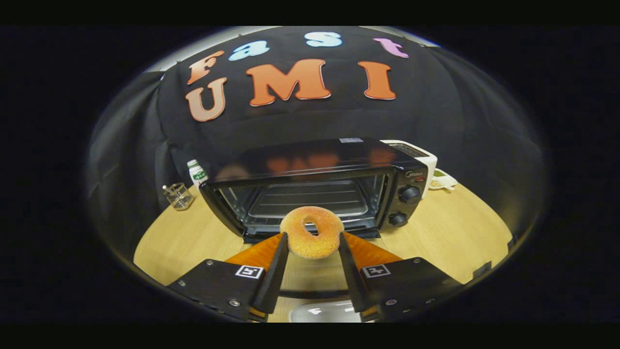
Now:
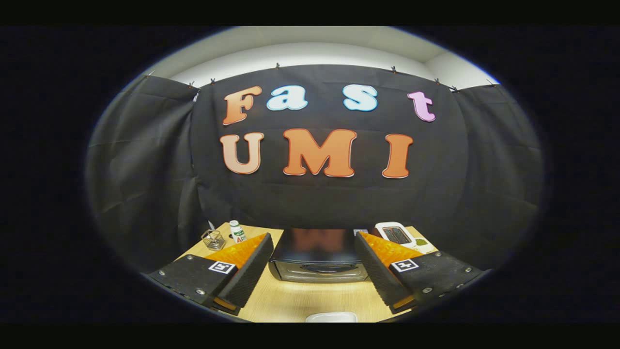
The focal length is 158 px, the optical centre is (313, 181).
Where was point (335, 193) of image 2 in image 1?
[314, 114]
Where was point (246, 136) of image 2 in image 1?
[209, 85]
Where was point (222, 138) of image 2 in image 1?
[187, 96]
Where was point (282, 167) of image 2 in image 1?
[248, 100]
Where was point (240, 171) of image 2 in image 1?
[207, 118]
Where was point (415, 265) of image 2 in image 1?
on the gripper
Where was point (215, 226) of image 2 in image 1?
hidden
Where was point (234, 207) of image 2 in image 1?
[208, 159]
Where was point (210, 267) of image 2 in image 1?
on the gripper
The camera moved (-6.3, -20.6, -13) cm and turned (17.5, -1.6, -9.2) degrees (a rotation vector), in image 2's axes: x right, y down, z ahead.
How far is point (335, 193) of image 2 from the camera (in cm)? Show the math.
Match in image 1: (314, 114)
Lens distortion: too large to triangulate
Depth ≈ 87.9 cm
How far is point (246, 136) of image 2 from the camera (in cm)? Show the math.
Match in image 1: (209, 85)
Lens distortion: too large to triangulate
Depth ≈ 86.6 cm
